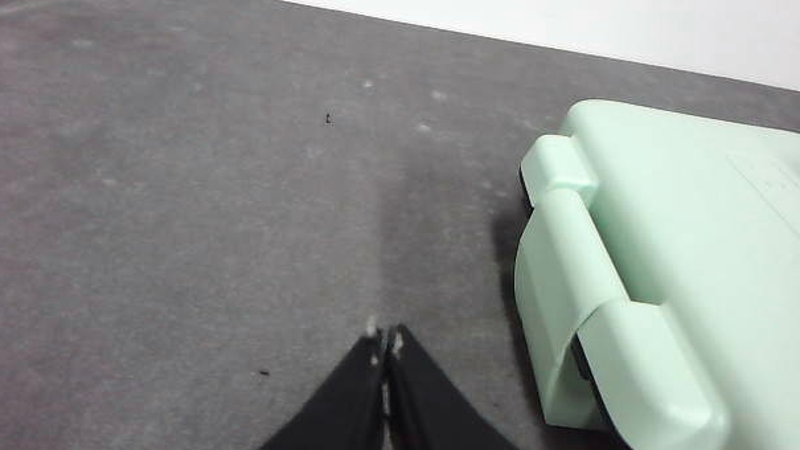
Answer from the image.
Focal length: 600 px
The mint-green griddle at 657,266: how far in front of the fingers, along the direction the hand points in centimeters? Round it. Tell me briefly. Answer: Still 9 cm.
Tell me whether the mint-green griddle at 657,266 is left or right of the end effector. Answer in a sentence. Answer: It's right for the mint-green griddle at 657,266.
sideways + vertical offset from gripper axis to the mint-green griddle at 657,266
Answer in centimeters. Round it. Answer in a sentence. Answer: You'd move 10 cm right and 3 cm down.
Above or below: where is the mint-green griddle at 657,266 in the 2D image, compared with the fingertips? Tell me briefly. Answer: In the 2D image, the mint-green griddle at 657,266 is above the fingertips.
